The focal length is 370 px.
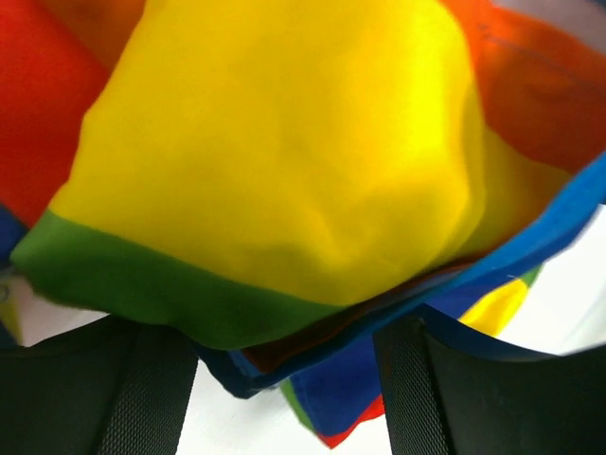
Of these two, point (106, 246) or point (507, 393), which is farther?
point (106, 246)

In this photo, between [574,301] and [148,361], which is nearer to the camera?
[148,361]

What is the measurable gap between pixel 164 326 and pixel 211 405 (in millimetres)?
153

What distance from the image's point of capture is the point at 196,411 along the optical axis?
22.1 cm

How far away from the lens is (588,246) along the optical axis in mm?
359

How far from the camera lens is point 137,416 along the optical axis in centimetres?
8.3

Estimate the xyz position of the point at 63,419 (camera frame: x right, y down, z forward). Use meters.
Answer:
(-0.040, 0.031, 0.061)

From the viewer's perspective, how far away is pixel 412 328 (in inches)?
3.48

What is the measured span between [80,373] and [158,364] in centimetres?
3.5

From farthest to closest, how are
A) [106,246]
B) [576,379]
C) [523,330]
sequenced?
[523,330], [106,246], [576,379]

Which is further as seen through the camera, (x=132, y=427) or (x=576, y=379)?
(x=132, y=427)

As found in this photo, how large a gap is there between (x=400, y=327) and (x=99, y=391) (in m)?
0.071

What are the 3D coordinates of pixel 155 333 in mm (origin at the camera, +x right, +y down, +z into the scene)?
(-37, 26, 93)

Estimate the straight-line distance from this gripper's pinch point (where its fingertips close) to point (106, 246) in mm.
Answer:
80

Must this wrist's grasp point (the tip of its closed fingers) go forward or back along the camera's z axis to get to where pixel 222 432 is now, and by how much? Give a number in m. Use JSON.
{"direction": "forward", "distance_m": 0.083}

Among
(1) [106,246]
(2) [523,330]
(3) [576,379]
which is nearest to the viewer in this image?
(3) [576,379]

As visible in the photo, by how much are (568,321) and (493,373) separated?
41.4 cm

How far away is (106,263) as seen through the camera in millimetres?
80

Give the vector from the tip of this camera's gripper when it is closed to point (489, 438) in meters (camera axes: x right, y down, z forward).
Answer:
(0.035, 0.016, -0.091)

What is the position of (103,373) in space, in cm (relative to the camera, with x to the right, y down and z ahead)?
(-3.7, 2.7, 6.9)

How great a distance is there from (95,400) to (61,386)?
11 mm

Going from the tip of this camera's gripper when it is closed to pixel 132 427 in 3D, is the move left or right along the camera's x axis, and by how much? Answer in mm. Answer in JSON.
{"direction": "left", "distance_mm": 31}

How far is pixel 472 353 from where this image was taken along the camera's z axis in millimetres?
67

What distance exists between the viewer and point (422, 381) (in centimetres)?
8.0

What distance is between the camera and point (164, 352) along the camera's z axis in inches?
3.89

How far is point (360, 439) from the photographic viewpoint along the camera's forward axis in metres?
0.286

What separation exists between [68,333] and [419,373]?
0.257ft
